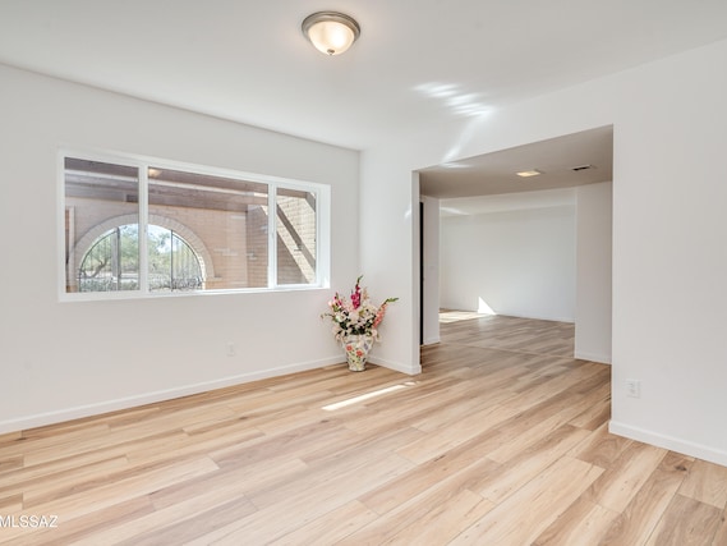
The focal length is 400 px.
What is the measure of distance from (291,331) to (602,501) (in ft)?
10.0

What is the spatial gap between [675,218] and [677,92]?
80 cm

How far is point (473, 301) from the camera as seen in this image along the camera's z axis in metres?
9.91

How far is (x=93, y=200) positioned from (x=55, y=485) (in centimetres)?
207

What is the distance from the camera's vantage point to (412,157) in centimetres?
421

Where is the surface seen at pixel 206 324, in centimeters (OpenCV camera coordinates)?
(-147, 48, 365)

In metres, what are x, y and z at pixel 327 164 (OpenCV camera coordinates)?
(-0.42, -1.25, 4.54)

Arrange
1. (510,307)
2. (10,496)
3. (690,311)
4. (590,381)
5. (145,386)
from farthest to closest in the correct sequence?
(510,307) → (590,381) → (145,386) → (690,311) → (10,496)

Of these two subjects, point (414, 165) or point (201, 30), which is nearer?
point (201, 30)

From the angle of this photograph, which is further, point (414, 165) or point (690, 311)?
point (414, 165)

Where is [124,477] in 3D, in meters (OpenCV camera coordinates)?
(-1.35, 1.16, 2.21)

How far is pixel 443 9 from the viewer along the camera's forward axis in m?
2.09

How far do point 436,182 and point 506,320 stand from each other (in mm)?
4700

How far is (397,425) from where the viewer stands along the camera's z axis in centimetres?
296

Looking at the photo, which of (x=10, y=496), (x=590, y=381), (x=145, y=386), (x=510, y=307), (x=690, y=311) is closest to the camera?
(x=10, y=496)

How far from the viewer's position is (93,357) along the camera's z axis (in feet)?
9.98

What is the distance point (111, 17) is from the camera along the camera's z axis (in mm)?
2137

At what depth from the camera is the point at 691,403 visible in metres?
2.53

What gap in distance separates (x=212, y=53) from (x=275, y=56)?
0.39 metres

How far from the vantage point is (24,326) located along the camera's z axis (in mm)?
2758

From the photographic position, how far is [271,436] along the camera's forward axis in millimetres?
2744

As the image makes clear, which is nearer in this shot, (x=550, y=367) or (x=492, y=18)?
(x=492, y=18)

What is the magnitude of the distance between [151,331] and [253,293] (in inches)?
39.0
